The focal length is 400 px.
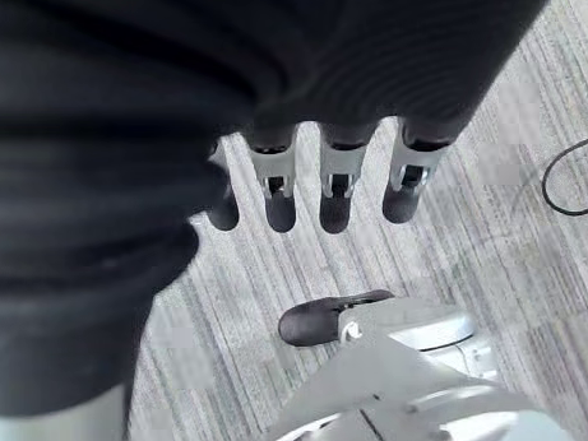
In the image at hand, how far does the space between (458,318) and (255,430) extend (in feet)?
1.380

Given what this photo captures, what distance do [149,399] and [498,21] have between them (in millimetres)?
675

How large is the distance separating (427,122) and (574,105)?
685 millimetres

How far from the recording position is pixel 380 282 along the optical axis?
0.615 meters

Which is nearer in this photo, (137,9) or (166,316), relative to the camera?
(137,9)

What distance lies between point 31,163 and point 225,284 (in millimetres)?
588

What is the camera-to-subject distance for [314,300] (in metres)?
0.611

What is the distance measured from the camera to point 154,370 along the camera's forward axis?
0.611 meters

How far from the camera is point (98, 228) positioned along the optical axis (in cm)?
4.9

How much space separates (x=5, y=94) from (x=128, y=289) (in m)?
0.028

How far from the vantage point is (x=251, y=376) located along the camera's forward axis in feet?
1.980

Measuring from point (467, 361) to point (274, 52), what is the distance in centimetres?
30.1

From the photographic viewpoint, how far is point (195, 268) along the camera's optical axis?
61.9 cm

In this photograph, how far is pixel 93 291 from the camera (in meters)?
0.053

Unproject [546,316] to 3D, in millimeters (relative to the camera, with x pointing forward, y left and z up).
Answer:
(618, -380, -147)

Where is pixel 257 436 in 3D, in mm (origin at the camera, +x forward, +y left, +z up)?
(592, 58, -335)

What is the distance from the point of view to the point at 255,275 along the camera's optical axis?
2.024 ft

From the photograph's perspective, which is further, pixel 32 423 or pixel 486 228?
pixel 486 228

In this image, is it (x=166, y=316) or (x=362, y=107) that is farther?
(x=166, y=316)

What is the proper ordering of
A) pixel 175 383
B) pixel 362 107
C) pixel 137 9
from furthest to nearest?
pixel 175 383 > pixel 362 107 > pixel 137 9

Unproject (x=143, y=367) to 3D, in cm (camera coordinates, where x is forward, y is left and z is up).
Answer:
(60.7, 23.9, -23.3)

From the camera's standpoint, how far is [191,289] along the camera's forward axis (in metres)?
0.617

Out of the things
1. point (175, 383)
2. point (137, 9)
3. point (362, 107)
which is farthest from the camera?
point (175, 383)
